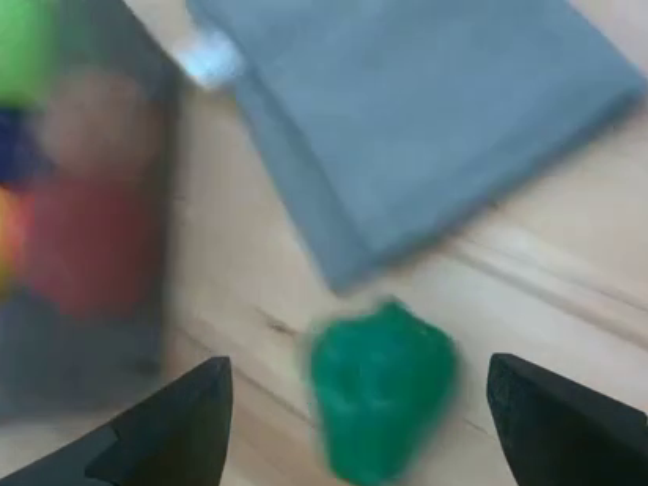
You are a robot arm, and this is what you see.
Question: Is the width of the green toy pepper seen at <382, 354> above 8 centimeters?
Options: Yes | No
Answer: No

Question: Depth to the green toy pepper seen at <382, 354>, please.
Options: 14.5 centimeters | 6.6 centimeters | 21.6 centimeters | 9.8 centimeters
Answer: 14.5 centimeters

